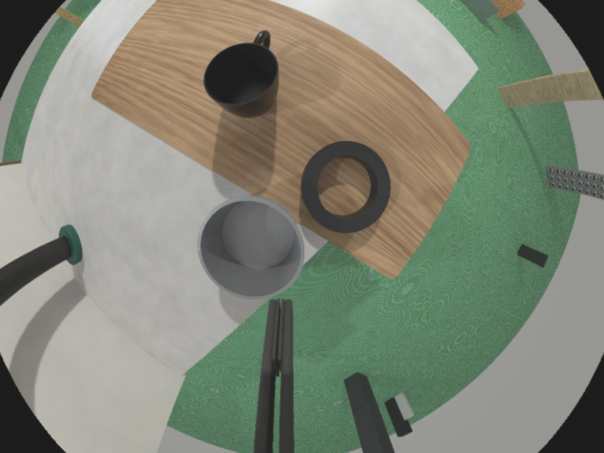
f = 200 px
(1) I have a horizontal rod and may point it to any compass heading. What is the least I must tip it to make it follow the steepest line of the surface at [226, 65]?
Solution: approximately 87 degrees
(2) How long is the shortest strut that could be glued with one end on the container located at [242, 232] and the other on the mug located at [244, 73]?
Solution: approximately 9.0 cm
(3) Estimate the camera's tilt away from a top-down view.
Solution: approximately 15 degrees
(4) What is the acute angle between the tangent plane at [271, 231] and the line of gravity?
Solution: approximately 90 degrees
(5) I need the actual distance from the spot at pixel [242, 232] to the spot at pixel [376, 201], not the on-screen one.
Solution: approximately 17.7 cm
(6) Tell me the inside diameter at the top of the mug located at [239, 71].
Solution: approximately 7.4 cm
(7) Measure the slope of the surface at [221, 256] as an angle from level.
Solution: approximately 84 degrees
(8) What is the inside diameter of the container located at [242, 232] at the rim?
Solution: approximately 10.8 cm
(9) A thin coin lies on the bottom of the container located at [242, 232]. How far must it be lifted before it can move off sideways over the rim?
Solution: approximately 6.2 cm
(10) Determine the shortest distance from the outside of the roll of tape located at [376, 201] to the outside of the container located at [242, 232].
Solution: approximately 1.9 cm
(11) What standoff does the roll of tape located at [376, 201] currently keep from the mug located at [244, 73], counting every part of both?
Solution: approximately 7.9 cm
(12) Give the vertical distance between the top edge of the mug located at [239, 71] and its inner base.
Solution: approximately 6.3 cm
